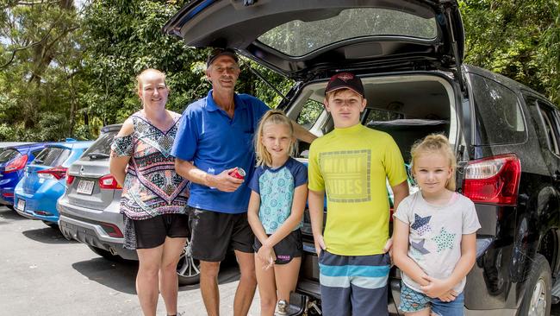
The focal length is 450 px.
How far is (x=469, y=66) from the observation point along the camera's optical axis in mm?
2768

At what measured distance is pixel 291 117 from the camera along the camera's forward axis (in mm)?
3662

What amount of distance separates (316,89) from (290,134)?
103cm

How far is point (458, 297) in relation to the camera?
2.11 meters

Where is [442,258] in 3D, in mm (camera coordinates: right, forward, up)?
(761, 2088, -471)

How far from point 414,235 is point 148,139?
1.84 m

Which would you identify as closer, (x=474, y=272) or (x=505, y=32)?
(x=474, y=272)

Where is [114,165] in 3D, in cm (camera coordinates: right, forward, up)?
(-113, 304, -5)

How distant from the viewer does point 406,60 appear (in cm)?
292

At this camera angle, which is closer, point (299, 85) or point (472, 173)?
point (472, 173)

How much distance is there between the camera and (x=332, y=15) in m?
2.56

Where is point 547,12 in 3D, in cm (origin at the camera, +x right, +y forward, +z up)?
(491, 818, 267)

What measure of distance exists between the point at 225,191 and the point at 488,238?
145cm

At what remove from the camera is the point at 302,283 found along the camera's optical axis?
2.60 metres

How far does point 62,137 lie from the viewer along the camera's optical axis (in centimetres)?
2169

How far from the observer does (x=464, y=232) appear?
2084mm

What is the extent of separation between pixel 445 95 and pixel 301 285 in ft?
7.44

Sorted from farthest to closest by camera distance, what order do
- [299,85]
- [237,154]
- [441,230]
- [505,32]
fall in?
1. [505,32]
2. [299,85]
3. [237,154]
4. [441,230]

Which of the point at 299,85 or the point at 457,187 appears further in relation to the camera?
the point at 299,85

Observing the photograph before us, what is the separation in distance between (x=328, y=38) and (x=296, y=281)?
1.60 m

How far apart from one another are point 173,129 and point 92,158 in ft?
7.05

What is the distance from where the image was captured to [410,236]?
217cm

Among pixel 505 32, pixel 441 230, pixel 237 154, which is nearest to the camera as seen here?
pixel 441 230
